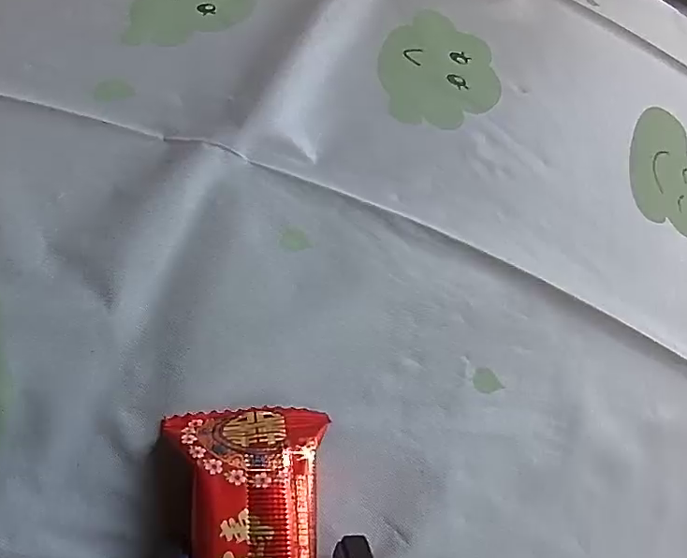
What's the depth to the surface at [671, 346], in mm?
160 millimetres
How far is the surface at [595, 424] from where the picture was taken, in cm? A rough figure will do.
14 centimetres
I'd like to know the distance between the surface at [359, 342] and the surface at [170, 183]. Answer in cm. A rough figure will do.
7 centimetres
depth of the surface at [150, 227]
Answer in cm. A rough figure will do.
15 centimetres
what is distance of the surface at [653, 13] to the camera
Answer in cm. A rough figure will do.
26 centimetres
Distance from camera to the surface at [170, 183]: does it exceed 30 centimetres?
no
